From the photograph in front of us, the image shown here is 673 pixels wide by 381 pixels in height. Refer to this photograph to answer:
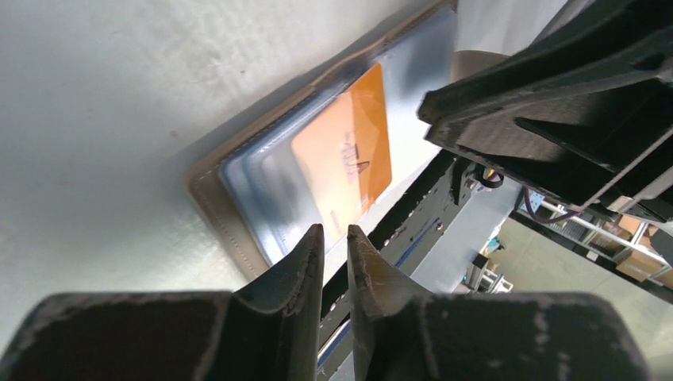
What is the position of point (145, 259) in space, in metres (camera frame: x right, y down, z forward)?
(-0.066, 0.023, 0.115)

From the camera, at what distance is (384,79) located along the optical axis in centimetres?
15.2

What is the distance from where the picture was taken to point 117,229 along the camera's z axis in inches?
4.02

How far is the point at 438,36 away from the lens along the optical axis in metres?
0.171

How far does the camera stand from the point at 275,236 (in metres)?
0.148

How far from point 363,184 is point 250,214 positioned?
7.1 centimetres

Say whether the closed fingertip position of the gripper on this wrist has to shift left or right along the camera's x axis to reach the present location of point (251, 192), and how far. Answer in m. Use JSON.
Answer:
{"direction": "left", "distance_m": 0.030}

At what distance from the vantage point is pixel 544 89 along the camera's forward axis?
137 mm

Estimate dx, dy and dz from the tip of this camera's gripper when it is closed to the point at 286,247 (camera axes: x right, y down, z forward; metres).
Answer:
(-0.022, 0.008, 0.008)

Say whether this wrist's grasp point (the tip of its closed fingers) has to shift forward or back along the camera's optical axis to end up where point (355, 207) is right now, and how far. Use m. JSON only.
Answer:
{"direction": "forward", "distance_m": 0.038}

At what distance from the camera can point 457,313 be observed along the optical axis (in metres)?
0.032

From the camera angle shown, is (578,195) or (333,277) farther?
(333,277)

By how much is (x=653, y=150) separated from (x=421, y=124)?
0.107 metres

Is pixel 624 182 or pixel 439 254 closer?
pixel 624 182

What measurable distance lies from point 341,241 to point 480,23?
164 mm

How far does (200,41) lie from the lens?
9.3 centimetres

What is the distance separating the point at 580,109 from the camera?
0.143 m

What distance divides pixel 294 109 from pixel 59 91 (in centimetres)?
6.8

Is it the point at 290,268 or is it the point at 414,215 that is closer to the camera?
the point at 290,268

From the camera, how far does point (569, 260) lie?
3761 mm

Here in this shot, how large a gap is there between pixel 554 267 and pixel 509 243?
21.25 inches

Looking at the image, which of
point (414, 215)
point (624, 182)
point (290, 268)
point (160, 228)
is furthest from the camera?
point (414, 215)

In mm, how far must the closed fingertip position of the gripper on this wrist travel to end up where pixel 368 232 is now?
101

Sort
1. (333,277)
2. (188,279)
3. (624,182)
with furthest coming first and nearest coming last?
1. (333,277)
2. (624,182)
3. (188,279)

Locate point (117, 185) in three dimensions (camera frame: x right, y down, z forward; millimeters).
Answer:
(-63, -2, 96)

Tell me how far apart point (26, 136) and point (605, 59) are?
0.622ft

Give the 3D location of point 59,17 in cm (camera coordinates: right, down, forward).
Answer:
(-5.8, -3.6, 7.0)
